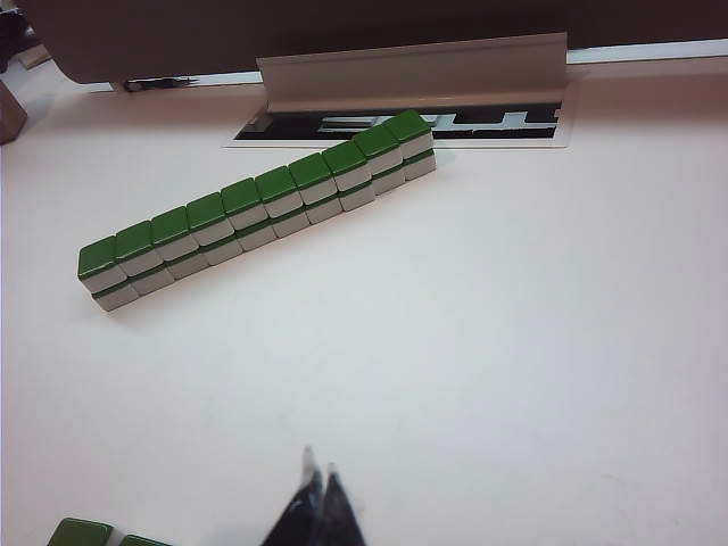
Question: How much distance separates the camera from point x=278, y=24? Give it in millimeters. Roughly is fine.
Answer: about 636 mm

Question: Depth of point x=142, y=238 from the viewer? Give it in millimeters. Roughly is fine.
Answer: about 451 mm

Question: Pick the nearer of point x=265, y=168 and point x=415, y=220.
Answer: point x=415, y=220

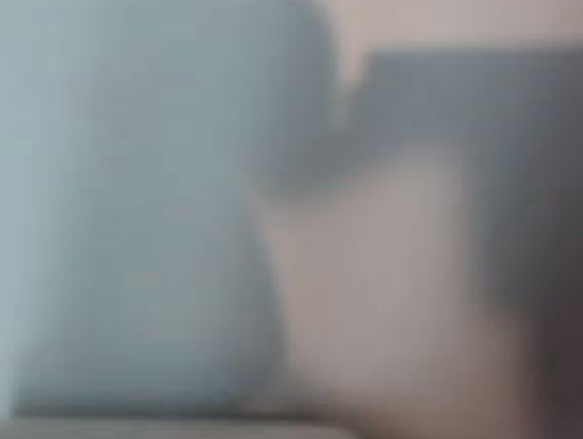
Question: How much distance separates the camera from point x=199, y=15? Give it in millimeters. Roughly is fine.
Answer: about 96 mm

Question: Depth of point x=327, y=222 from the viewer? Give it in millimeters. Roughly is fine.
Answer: about 105 mm

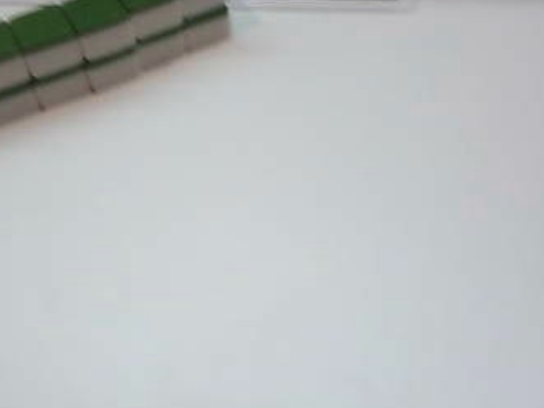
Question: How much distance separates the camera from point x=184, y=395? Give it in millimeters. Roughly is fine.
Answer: about 301 mm

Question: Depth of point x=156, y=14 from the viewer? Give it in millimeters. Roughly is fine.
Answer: about 461 mm

